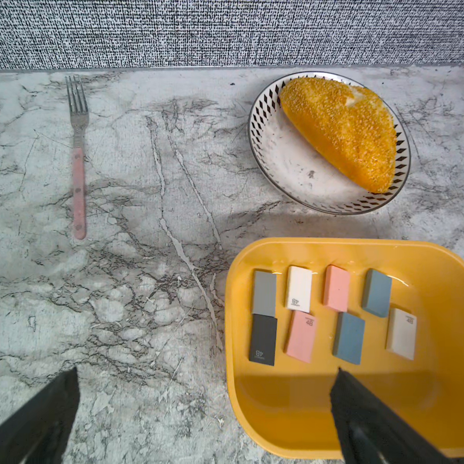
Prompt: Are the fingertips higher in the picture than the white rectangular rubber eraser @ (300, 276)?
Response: no

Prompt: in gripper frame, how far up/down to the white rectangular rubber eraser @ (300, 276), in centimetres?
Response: down 7.6

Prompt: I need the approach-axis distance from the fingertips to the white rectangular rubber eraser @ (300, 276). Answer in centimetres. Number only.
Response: 17.3

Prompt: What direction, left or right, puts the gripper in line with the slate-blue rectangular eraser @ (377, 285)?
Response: right

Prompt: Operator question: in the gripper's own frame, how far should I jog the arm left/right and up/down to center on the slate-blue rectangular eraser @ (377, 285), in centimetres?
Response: right 19.6; down 8.6

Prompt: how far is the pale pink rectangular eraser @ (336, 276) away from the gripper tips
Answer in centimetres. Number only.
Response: 24.2

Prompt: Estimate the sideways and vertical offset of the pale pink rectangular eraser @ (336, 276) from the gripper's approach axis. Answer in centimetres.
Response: right 15.1; down 7.7

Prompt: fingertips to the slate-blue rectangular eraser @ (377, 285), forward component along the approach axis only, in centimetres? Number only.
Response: 17.0

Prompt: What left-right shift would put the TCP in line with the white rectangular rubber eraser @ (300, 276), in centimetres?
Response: right 11.1

